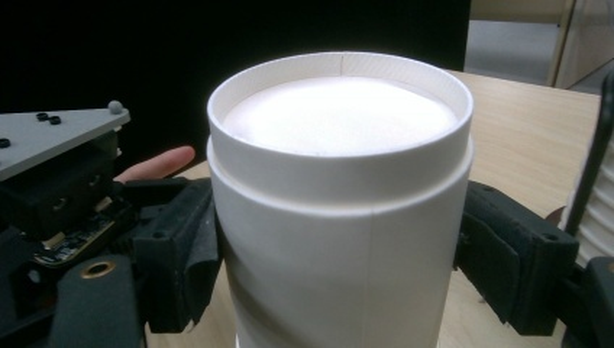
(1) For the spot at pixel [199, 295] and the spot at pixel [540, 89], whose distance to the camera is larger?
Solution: the spot at pixel [540, 89]
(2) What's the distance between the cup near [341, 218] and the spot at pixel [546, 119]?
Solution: 16.2 inches
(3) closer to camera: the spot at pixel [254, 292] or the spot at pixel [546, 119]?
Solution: the spot at pixel [254, 292]
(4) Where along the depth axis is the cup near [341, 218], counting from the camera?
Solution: 2.2 inches
